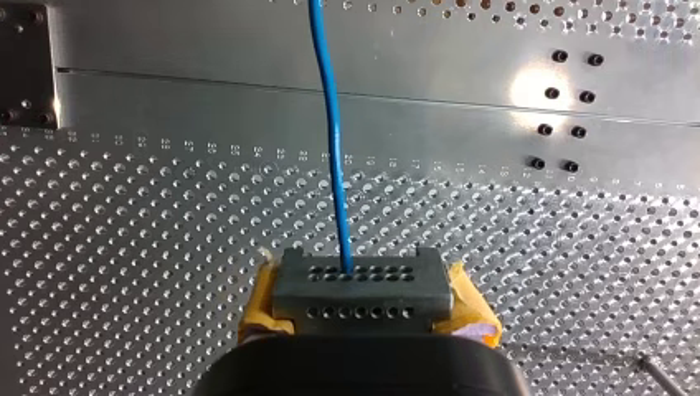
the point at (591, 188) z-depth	44.9 centimetres
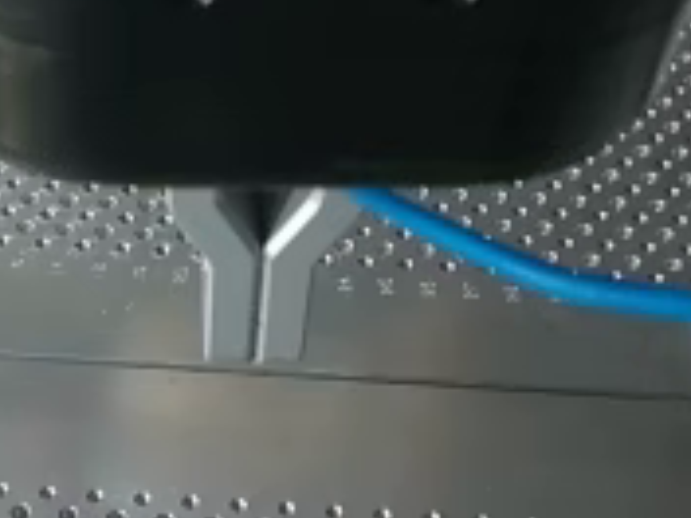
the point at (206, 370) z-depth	53.9 centimetres
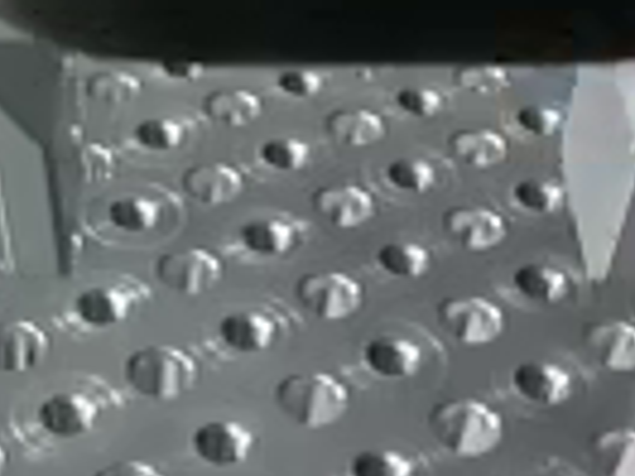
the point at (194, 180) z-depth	22.4 centimetres
